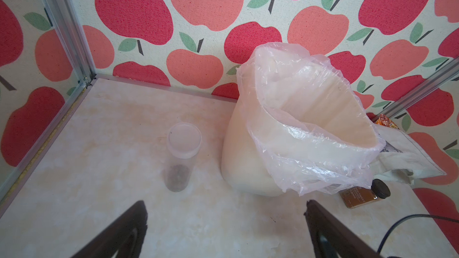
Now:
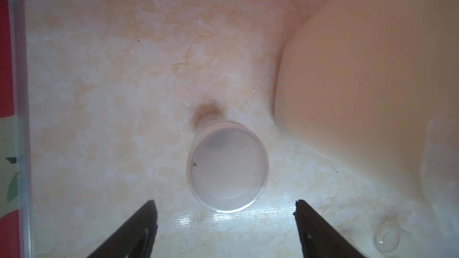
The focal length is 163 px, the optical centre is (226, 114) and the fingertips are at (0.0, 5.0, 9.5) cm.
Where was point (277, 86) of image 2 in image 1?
[222, 152]
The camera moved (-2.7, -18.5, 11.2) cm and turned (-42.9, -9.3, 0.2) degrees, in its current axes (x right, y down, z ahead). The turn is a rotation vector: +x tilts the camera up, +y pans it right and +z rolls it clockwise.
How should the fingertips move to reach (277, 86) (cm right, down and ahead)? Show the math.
In image 1: (222, 152)
Lens distortion: small, but non-square pixels can throw off triangulation
Depth by eye ≈ 27.1 cm
Right of the camera ≈ 8.5 cm
Down from the camera ≈ -4.3 cm
Offset = (right, down, depth) - fingertips = (8.5, -4.3, 27.1) - (0.0, 5.0, 9.5) = (8.5, -9.3, 17.6) cm
Between the fingers? no
